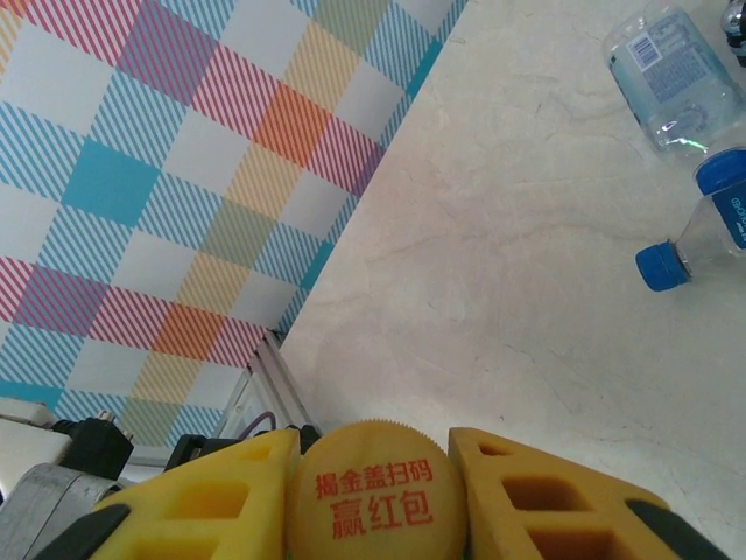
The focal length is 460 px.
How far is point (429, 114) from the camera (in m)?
0.602
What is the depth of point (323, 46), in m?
0.610
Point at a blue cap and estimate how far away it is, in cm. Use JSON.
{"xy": [664, 273], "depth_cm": 28.9}
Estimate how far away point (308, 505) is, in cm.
7.4
